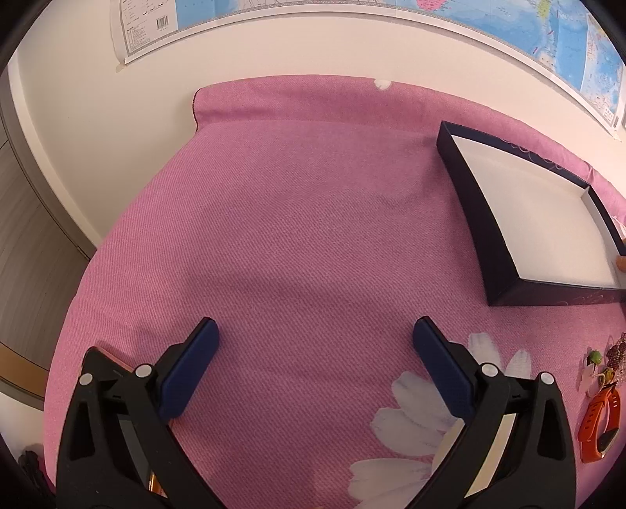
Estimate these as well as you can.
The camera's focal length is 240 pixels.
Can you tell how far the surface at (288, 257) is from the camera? 5.5 in
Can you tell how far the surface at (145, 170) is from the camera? 17.9 in
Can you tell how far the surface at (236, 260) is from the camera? 5.5 in
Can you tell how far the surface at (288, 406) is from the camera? 3.6 in
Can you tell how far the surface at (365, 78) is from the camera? 9.7 in
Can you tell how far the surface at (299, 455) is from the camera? 3.1 in
